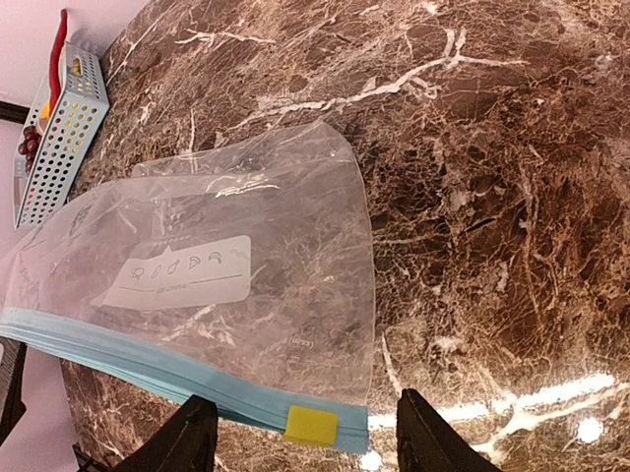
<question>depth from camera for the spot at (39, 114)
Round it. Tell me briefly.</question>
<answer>Depth: 49 centimetres.</answer>
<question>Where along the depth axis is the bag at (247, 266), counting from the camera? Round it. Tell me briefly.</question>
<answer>I'd say 23 centimetres.</answer>
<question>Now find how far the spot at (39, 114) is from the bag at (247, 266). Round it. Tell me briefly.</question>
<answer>I get 60 centimetres.</answer>
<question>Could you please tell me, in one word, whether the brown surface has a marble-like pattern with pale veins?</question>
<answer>Yes</answer>
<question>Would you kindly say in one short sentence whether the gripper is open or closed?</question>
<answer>The gripper is open.</answer>
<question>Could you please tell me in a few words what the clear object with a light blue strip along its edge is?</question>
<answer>A clear plastic zip bag</answer>
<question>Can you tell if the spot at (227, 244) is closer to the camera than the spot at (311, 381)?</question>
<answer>no</answer>
